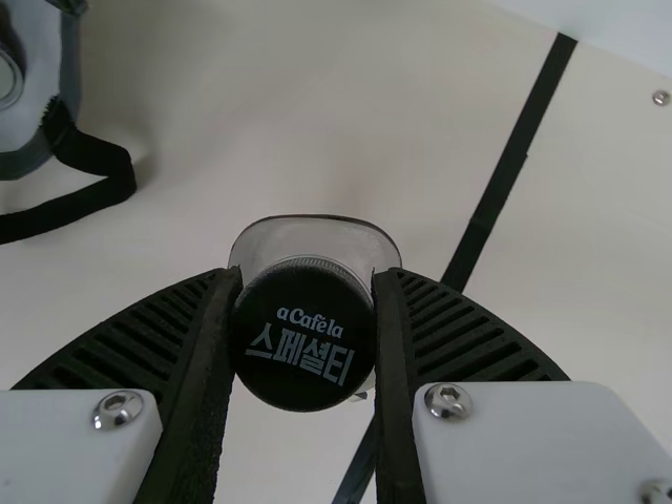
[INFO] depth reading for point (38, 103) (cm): 28.9
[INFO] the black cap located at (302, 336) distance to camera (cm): 9.9
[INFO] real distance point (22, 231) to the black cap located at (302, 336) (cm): 35.0
